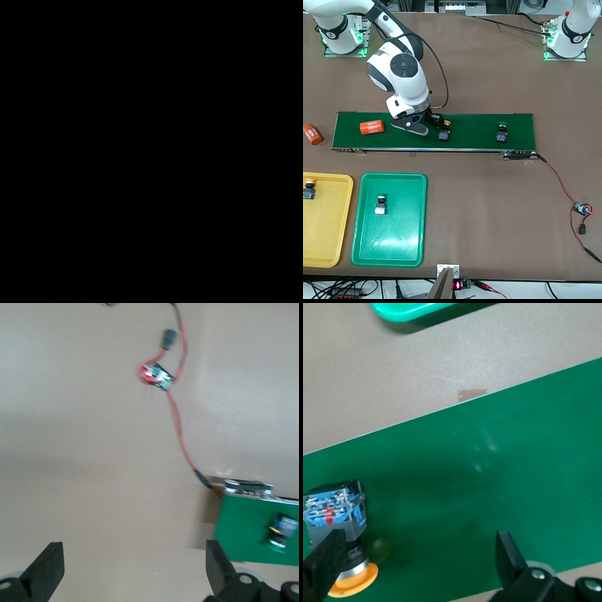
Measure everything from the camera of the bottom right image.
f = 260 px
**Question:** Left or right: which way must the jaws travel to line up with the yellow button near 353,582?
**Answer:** Left

